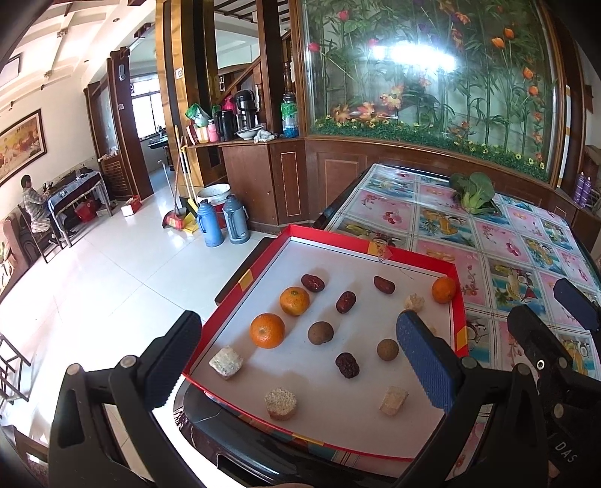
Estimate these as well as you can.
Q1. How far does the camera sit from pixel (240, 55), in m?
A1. Roughly 3.436 m.

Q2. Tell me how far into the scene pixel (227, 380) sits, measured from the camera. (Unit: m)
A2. It's 0.191 m away.

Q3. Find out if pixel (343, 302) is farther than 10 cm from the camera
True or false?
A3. True

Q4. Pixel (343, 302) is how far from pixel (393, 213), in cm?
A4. 29.3 cm or so.

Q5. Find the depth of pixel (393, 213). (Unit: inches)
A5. Around 18.2 in.

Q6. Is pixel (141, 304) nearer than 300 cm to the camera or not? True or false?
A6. True

